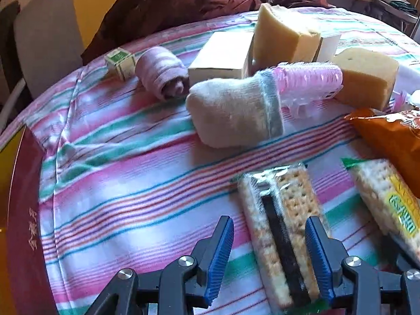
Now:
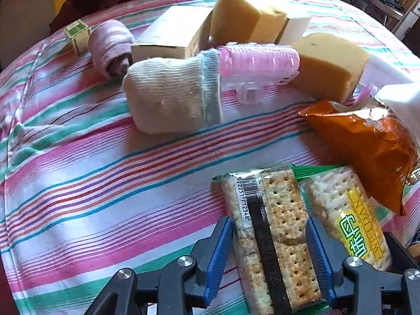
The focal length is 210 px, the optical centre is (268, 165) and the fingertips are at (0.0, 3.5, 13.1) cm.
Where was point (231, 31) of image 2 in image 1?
[273, 53]
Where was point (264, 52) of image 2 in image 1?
[313, 69]
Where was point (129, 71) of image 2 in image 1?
[192, 91]
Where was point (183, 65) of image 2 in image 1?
[244, 84]
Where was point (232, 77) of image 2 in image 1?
[286, 94]
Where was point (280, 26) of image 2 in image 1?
[316, 45]
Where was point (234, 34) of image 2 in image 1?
[277, 55]
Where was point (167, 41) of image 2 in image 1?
[220, 64]
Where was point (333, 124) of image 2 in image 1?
[374, 126]
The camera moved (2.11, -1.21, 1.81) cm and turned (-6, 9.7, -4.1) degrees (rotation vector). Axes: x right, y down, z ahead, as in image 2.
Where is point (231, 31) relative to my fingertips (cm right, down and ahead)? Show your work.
Match in image 1: (273, 53)
Lens distortion: too large to triangulate
Estimated depth ≈ 19.9 cm
Right of the camera ≈ -4.2 cm
Down from the camera ≈ -15.1 cm
Offset = (right, down, depth) - fingertips = (-4.2, -15.1, 19.9) - (0.0, 3.5, 13.1) = (-4.2, -18.6, 6.8) cm
Between the fingers? no
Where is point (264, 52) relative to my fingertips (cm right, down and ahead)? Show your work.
Match in image 1: (313, 69)
Lens distortion: too large to triangulate
Estimated depth ≈ 15.1 cm
Right of the camera ≈ -0.3 cm
Down from the camera ≈ -9.1 cm
Offset = (right, down, depth) - fingertips = (-0.3, -9.1, 15.1) - (0.0, 3.5, 13.1) = (-0.3, -12.6, 2.0) cm
Between the fingers? no
